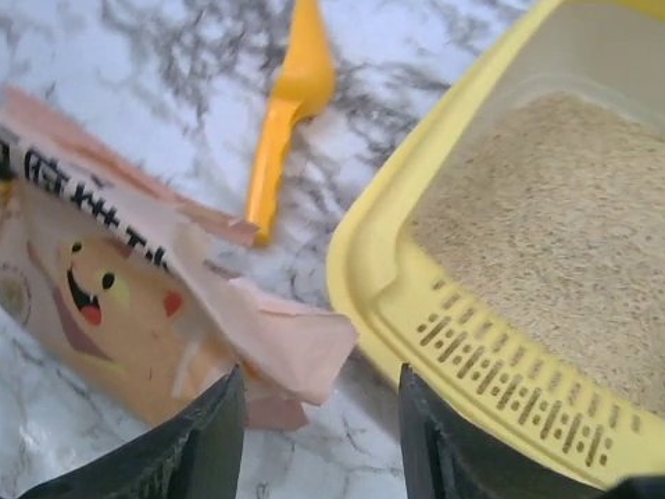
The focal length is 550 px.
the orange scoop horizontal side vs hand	left
